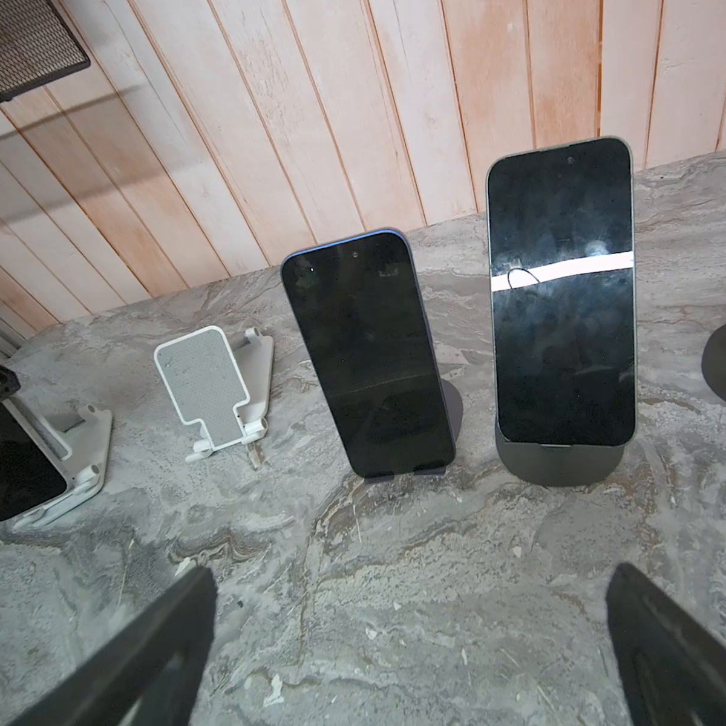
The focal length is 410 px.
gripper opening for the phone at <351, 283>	2.7 inches
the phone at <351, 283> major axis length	5.7 inches
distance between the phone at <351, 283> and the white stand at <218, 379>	7.7 inches
